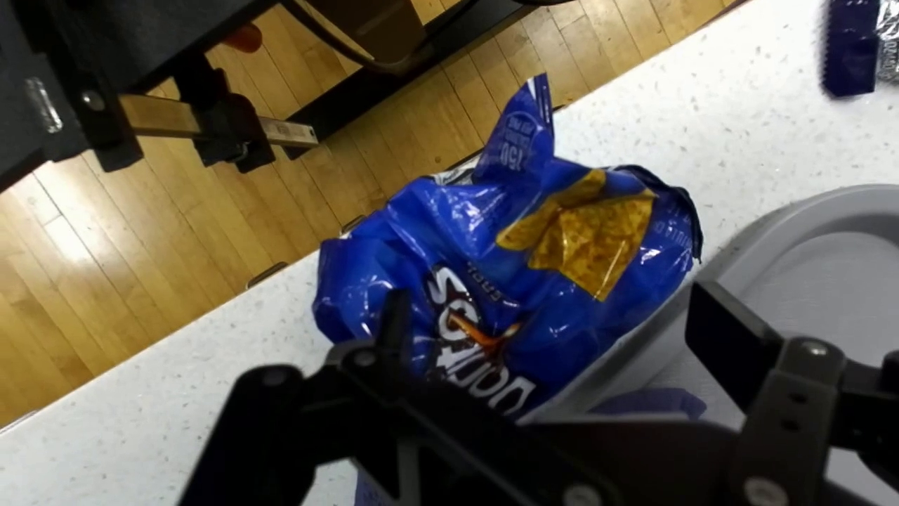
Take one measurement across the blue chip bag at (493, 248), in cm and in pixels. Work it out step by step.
Real size ~ 9.0 cm
Edges: (432, 176), (590, 363)
Apparent size = sqrt((590 - 432)**2 + (363 - 176)**2) = 245 px
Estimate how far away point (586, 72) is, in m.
1.008
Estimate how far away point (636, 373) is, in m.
0.210
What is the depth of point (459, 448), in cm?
8.1
